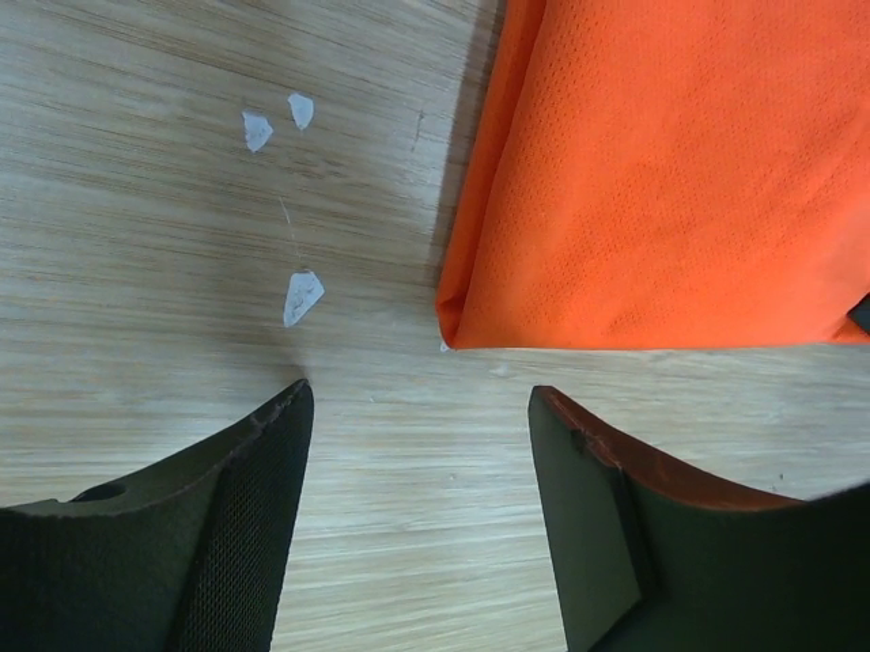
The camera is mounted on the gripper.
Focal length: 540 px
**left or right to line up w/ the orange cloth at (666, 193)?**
Right

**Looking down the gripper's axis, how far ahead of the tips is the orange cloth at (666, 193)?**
4.2 centimetres

